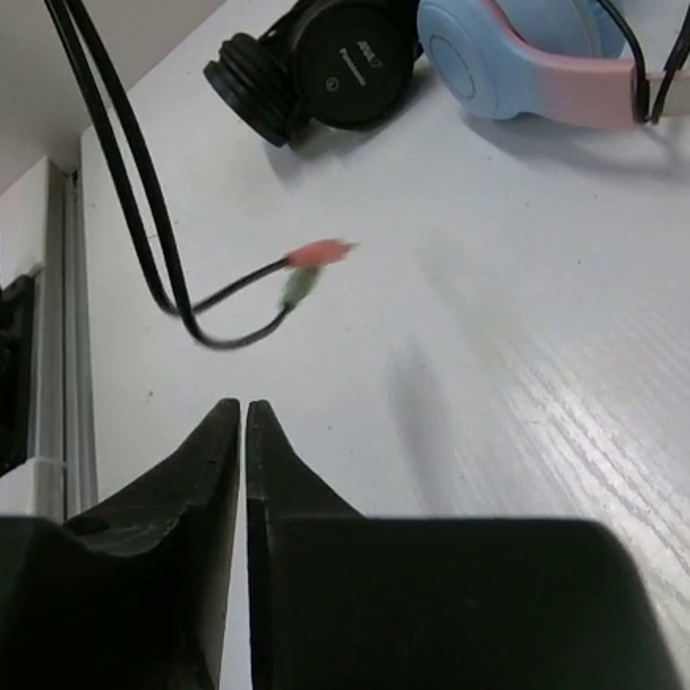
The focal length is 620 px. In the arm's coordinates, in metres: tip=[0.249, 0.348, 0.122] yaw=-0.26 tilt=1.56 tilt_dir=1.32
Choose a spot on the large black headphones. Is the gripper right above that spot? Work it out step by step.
Large black headphones: at (335, 62)
Spot straight below the gripper: (421, 547)
Error right in the image ≈ 0.013 m (measured in the arm's xy plane; from this camera angle, the point appears left of the landing spot)
Error up in the image ≈ 0.238 m
Image right, in the arm's axes = (cos(yaw), sin(yaw)) = (cos(-0.26), sin(-0.26)) = (0.966, -0.257)
Image up, in the arm's axes = (-sin(yaw), cos(yaw)) = (0.257, 0.966)
Move = error right * image right + error up * image up = 0.013 * (0.966, -0.257) + 0.238 * (0.257, 0.966) = (0.074, 0.227) m
Target = tip + move = (0.249, 0.348) + (0.074, 0.227) = (0.323, 0.575) m
Length of the move = sqrt(0.074^2 + 0.227^2) = 0.239 m
Lined up (within 0.02 m)? 0.239 >= 0.02, so no
